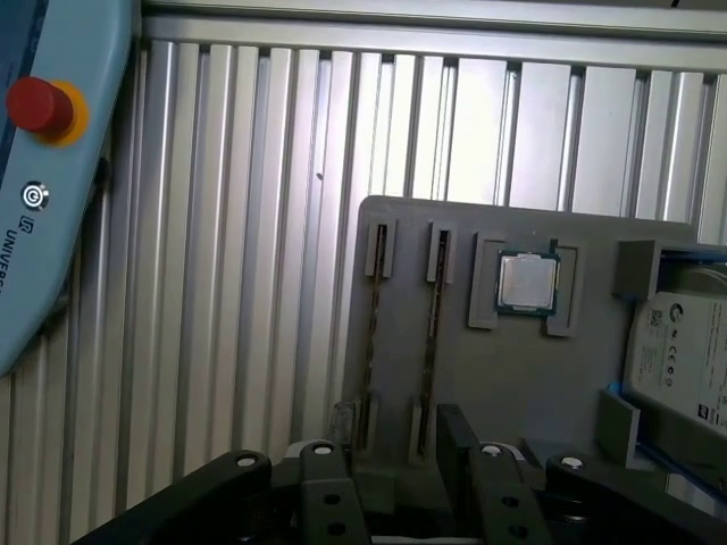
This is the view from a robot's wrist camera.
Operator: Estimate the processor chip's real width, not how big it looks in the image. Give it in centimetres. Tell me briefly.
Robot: Probably around 3.5 cm.
